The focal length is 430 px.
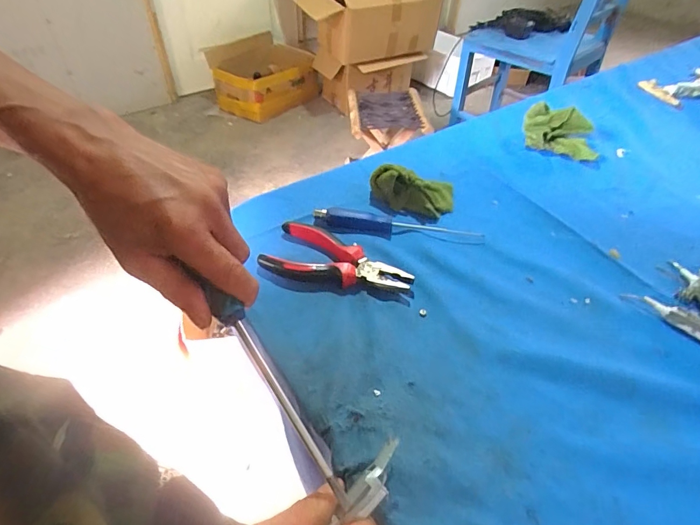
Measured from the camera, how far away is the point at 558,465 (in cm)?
32.0

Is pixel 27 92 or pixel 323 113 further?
pixel 323 113

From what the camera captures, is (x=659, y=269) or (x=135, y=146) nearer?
(x=135, y=146)

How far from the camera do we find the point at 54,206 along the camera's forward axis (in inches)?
59.76

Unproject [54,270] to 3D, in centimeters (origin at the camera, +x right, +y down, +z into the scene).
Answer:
(-93.1, 2.5, 132.1)

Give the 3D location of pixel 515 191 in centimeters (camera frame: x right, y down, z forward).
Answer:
(21.5, -9.2, 56.7)

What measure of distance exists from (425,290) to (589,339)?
0.502 ft

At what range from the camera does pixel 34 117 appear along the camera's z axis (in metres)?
0.269

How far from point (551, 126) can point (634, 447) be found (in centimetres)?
47.2

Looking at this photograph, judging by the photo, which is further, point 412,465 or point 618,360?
point 618,360

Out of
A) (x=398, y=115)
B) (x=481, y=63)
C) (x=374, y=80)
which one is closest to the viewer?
(x=398, y=115)

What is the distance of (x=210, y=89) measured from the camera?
2.117 m

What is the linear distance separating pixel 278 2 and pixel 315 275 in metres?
2.261

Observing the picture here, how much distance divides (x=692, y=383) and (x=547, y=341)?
113mm

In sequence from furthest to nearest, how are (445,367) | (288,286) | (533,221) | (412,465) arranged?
(533,221), (288,286), (445,367), (412,465)

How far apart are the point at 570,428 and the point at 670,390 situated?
0.096m

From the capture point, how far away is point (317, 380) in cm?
35.9

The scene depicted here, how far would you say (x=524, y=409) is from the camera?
1.148 ft

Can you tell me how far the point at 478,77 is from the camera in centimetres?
245.9

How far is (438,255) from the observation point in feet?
1.560

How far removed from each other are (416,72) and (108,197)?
86.10 inches

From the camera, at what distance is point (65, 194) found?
1.535 m

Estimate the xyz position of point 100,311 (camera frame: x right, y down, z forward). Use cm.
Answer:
(-80.1, 15.8, 135.0)
